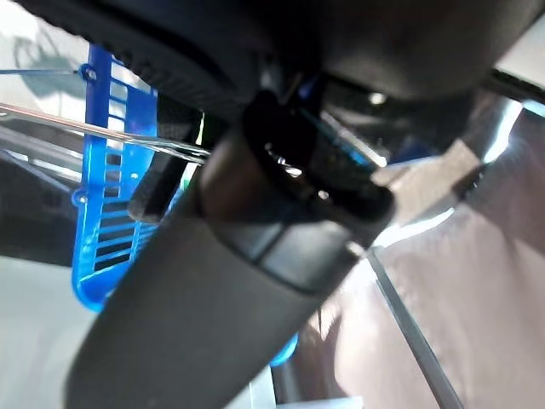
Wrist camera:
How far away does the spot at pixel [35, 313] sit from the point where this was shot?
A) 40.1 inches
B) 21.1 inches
B) 21.1 inches

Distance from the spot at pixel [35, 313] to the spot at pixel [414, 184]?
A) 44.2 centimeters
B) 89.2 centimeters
B) 89.2 centimeters

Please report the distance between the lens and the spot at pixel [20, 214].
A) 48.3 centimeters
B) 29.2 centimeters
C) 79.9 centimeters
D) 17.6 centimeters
A) 48.3 centimeters

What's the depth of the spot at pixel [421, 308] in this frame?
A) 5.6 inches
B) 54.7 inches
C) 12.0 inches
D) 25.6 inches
D) 25.6 inches

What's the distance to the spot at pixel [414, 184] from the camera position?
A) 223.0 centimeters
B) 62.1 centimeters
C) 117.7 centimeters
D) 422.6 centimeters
B) 62.1 centimeters

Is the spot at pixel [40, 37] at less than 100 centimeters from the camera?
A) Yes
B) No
A) Yes

